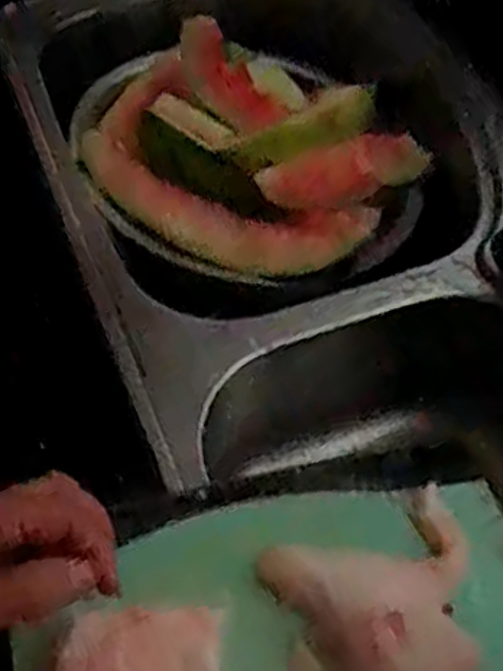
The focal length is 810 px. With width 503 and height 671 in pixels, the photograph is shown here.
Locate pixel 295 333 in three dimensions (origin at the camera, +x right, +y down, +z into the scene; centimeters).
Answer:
(3.4, -0.2, 63.9)

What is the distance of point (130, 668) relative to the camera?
427mm

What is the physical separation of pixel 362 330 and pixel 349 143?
0.23 metres

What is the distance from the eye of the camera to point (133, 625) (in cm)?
43.7

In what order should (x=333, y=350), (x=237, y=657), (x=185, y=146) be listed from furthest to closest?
(x=185, y=146) > (x=333, y=350) > (x=237, y=657)

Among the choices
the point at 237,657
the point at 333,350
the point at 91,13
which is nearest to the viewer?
the point at 237,657

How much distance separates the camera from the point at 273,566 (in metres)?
0.47

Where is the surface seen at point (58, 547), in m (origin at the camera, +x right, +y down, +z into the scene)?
(-0.088, 0.097, 0.366)

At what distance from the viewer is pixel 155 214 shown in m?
0.78

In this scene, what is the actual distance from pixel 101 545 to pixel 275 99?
0.67 meters

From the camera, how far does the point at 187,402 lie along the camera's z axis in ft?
2.02

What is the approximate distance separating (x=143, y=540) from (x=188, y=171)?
15.62 inches

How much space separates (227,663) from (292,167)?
452mm

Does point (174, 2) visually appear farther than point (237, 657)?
Yes

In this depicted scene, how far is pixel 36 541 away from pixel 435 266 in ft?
1.41

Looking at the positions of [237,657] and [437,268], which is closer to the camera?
[237,657]

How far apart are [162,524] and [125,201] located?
1.224 ft

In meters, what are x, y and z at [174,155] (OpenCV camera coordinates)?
(-0.074, -0.171, 0.759)

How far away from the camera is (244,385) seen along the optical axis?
2.071 ft

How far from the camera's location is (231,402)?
2.072 ft

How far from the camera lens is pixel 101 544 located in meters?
0.38

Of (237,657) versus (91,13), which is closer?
(237,657)

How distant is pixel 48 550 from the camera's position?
0.36m
